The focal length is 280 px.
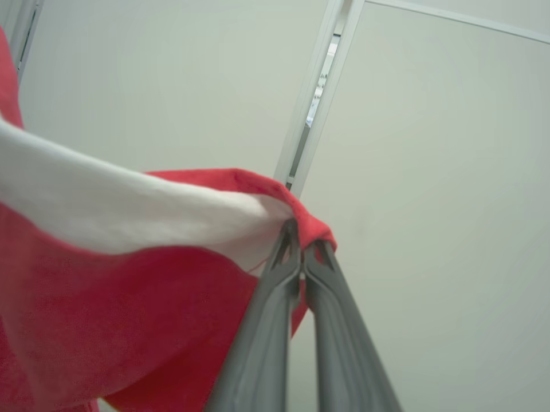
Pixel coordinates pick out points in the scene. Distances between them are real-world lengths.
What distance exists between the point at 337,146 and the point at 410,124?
184mm

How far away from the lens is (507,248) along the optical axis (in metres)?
0.612

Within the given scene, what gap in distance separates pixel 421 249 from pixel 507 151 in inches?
11.81

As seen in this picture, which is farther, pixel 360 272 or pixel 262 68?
pixel 262 68

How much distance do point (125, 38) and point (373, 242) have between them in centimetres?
93.1

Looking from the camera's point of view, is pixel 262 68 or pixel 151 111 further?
pixel 151 111

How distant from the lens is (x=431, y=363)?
654 mm

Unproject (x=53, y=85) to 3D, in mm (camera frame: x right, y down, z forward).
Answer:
(-712, -388, 921)

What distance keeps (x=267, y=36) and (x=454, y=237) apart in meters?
0.704

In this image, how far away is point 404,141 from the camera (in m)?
0.671

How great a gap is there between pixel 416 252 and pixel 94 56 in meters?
1.092

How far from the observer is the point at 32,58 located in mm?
941

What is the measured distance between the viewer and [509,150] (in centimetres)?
61.1

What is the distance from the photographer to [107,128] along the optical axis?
87.5cm

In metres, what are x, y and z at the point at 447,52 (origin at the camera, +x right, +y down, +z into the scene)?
(0.416, -0.371, 0.645)

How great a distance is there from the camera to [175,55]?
32.22 inches

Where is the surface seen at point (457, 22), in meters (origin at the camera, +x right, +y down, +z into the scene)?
(0.441, -0.446, 0.638)

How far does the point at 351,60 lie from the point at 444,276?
22.98 inches

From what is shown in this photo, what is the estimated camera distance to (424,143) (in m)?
0.660

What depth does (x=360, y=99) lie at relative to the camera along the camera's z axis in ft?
2.289

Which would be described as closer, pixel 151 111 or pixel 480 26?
pixel 480 26
